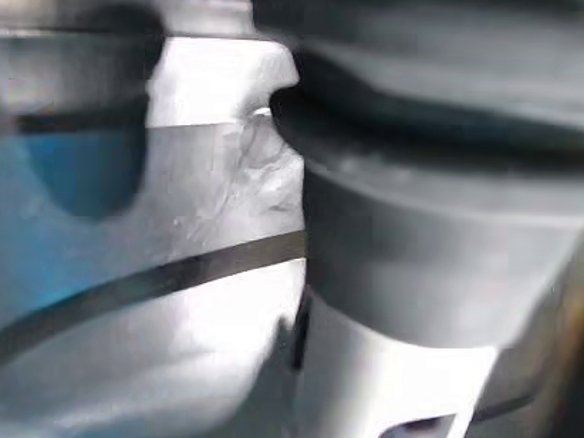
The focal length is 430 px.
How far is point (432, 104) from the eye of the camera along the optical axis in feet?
0.293

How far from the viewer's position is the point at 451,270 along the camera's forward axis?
0.104m

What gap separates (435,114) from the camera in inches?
3.57

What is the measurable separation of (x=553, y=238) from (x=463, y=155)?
3.0 centimetres

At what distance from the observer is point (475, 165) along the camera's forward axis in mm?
91

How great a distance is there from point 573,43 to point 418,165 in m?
0.033

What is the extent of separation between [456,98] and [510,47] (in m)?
0.012

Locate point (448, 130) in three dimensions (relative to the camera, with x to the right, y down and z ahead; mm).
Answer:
(32, -18, 92)

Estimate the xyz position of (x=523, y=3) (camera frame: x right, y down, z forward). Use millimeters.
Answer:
(39, -37, 77)

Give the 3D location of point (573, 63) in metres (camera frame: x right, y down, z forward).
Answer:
(0.050, -0.028, 0.082)

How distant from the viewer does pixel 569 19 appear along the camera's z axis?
0.258 feet

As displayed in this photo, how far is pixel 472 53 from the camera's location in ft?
0.261

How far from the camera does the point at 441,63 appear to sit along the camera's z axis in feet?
0.268

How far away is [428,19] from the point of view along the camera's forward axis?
3.04 inches

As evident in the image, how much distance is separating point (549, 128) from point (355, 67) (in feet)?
0.134

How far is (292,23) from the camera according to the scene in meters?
0.080

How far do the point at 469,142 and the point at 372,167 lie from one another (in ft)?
0.065
